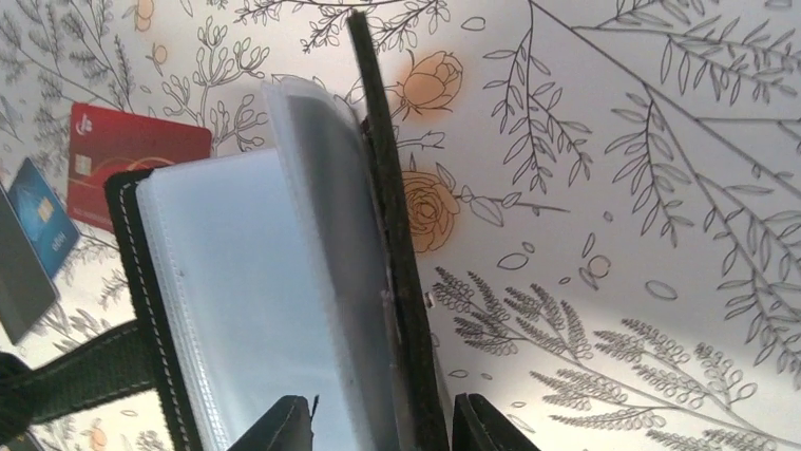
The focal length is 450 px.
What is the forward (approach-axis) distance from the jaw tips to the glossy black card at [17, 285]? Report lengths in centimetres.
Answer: about 13.2 centimetres
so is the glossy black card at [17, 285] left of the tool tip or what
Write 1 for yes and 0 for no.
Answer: 1
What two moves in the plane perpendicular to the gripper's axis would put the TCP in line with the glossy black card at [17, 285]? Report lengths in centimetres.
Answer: 19.8 centimetres to the left, 4.4 centimetres down
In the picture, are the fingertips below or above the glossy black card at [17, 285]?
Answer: below
